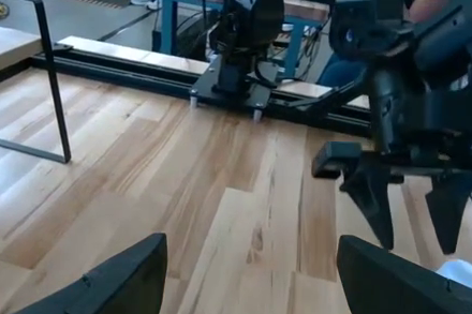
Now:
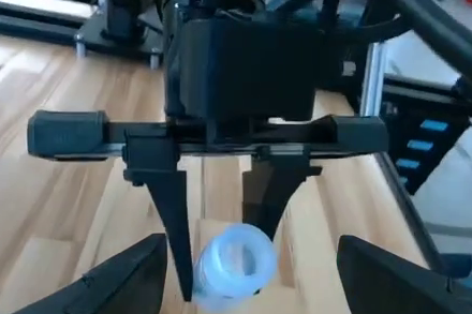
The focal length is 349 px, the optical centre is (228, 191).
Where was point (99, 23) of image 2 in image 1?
[211, 78]
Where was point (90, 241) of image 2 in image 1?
[194, 281]
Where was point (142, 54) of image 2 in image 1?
[246, 107]
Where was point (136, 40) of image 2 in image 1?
[243, 94]
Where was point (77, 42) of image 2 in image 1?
[191, 95]
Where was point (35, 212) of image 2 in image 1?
hidden
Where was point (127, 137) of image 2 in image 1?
moved
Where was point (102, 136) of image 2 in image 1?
moved
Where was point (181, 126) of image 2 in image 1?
moved
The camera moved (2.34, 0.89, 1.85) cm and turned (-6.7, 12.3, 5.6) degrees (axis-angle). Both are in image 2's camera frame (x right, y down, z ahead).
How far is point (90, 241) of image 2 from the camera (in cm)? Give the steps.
Match in image 1: (194, 281)
Lens distortion: small
Without the rotation = (194, 281) rotated by (6.7, -12.3, -5.6) degrees = (125, 248)
Shift in x = 125 − 90 = 35 px
Pixels from centre = 125 − 228 = -103 px
Depth = (focal length × move right − pixels from centre × move ahead) ÷ shift = (349 × 2.34 − (-103) × 1.85) ÷ 35 = (816.66 − (-190.55)) ÷ 35 = 1007.21 ÷ 35 = 28.8 cm
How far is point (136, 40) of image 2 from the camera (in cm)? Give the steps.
Match in image 1: (243, 94)
Lens distortion: small
Without the rotation = (243, 94) rotated by (6.7, -12.3, -5.6) degrees = (154, 49)
Shift in x = 154 − 136 = 18 px
Pixels from centre = 154 − 228 = -74 px
Depth = (focal length × move right − pixels from centre × move ahead) ÷ shift = (349 × 2.34 − (-74) × 1.85) ÷ 18 = (816.66 − (-136.9)) ÷ 18 = 953.56 ÷ 18 = 53.0 cm
